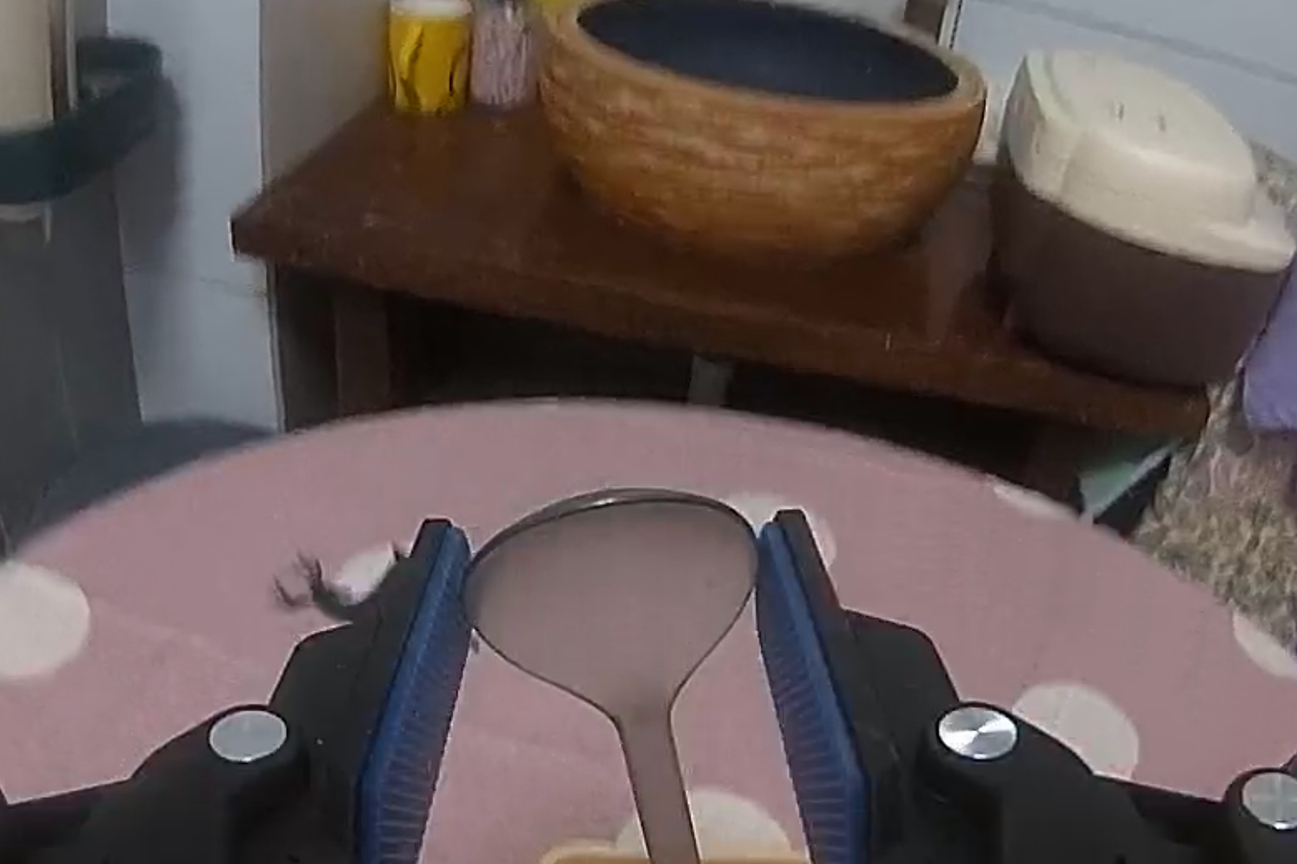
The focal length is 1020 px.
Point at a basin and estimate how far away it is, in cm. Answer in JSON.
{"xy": [765, 134], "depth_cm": 70.6}
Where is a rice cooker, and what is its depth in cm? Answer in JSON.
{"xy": [1131, 200], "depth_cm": 61.8}
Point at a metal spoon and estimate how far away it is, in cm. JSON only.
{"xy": [615, 600], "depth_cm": 11.9}
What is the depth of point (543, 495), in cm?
53.7
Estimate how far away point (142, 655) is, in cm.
40.1
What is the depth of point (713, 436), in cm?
59.7
